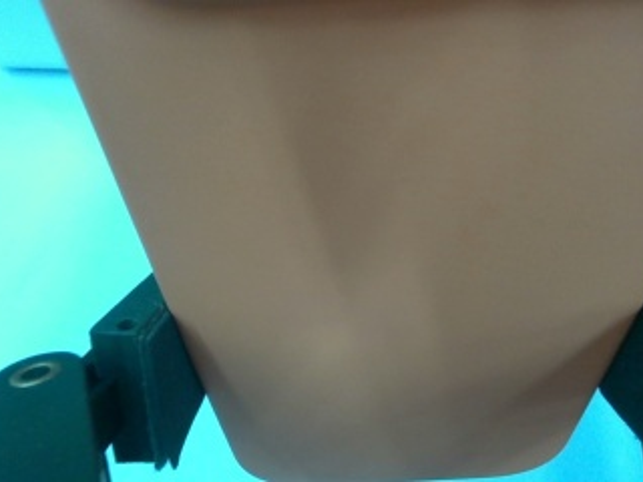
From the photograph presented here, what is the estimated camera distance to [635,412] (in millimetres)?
69

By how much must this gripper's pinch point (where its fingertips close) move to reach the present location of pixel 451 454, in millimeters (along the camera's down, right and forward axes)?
(38, 11, -22)

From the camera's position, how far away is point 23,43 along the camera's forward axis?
28.0 centimetres

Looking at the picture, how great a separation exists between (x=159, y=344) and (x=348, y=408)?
35 millimetres

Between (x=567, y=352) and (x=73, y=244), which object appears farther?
(x=73, y=244)

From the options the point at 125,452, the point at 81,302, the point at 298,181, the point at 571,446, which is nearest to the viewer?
the point at 298,181

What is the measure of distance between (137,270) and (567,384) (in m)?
0.200

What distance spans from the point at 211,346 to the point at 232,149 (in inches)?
1.46

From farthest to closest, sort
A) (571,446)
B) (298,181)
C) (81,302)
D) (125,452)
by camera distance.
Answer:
(81,302) → (571,446) → (125,452) → (298,181)

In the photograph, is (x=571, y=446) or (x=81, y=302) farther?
(x=81, y=302)

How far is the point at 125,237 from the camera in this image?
0.233 m

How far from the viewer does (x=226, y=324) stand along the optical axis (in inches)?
2.68

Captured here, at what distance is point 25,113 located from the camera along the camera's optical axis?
0.287m

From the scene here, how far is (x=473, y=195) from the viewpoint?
0.168ft

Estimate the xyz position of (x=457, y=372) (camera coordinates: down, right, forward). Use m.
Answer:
(0.022, 0.023, 0.073)

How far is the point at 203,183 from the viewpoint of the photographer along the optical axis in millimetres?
52

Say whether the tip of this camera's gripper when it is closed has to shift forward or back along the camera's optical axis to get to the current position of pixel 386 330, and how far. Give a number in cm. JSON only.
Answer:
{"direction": "back", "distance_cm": 4.6}

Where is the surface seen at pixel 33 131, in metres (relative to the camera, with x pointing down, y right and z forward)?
(-0.068, -0.177, 0.278)

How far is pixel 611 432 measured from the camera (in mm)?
157

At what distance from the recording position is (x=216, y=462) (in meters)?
0.176

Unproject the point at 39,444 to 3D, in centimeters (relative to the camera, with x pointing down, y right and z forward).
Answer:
(2.4, -3.3, 5.3)

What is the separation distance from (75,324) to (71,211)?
0.067 meters

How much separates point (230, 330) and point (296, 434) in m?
0.032

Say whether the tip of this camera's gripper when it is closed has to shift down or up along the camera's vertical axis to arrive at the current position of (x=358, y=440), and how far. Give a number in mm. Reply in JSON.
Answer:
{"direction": "down", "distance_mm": 33}

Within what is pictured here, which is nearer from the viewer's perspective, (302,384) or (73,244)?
(302,384)

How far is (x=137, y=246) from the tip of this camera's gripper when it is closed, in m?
0.161

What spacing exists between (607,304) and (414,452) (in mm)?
51
